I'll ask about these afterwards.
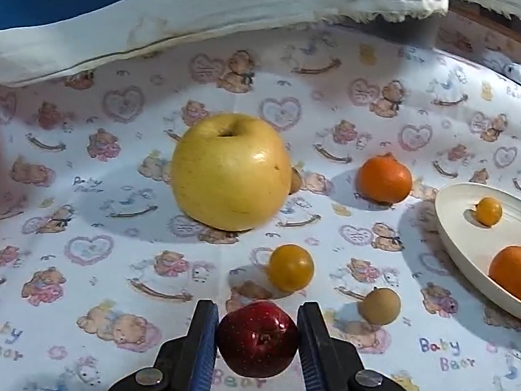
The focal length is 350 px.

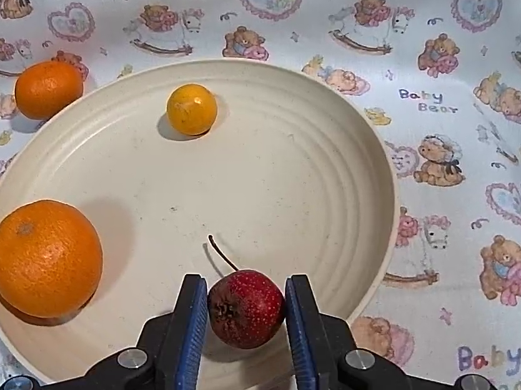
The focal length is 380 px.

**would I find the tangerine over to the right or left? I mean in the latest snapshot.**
Left

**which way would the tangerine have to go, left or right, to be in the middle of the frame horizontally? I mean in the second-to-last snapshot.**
Left

